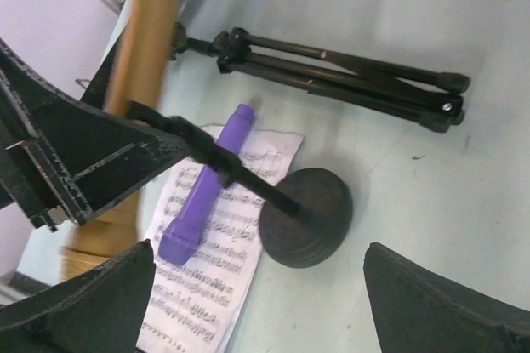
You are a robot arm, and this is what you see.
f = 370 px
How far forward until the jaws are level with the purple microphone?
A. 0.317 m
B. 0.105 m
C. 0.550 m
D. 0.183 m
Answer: D.
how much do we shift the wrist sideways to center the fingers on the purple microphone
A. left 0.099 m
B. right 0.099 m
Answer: A.
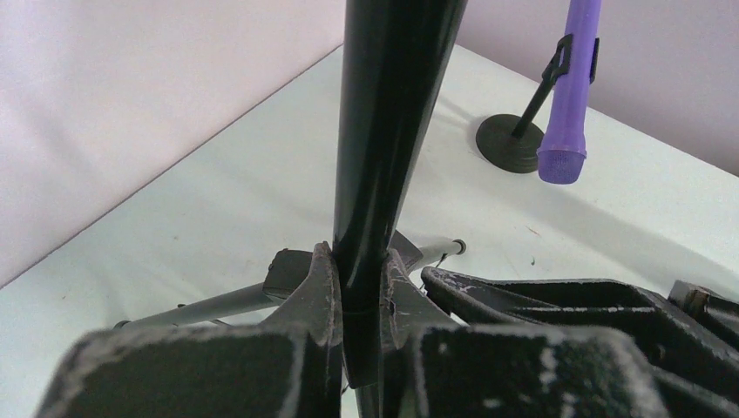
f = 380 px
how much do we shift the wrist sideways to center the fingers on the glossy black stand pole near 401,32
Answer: Right 0.006 m
